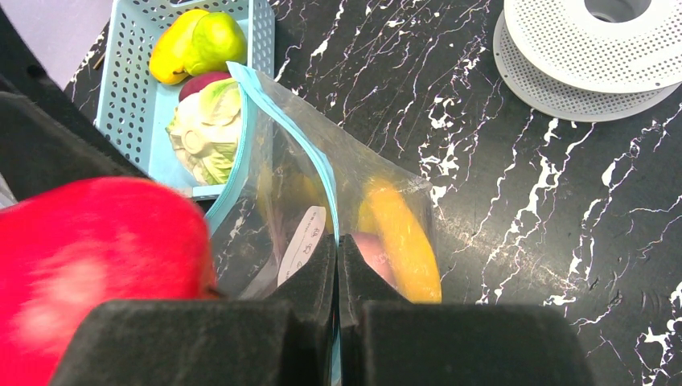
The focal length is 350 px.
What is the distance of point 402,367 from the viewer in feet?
0.101

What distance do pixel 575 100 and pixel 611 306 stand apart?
0.211 metres

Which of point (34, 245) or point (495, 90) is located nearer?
point (34, 245)

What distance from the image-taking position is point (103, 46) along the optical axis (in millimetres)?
571

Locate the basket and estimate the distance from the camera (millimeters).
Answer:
(129, 89), 471 millimeters

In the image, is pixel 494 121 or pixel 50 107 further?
pixel 494 121

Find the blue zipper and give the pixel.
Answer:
(322, 170)

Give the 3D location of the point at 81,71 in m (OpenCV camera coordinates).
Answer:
(-0.432, -0.207, 0.572)

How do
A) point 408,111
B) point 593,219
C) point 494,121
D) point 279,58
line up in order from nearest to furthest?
point 593,219, point 494,121, point 408,111, point 279,58

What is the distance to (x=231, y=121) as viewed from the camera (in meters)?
0.392

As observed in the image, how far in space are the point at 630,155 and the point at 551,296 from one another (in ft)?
0.547

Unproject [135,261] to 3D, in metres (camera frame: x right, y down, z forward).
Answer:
(-0.057, 0.018, 0.095)

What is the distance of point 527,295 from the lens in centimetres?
35.3

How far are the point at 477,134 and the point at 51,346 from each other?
401 millimetres

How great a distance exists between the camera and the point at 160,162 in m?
0.490

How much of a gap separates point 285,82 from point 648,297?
468 mm

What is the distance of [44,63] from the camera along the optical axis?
56.6 centimetres

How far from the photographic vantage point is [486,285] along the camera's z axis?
363 mm

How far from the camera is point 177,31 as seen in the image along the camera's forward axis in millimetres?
467
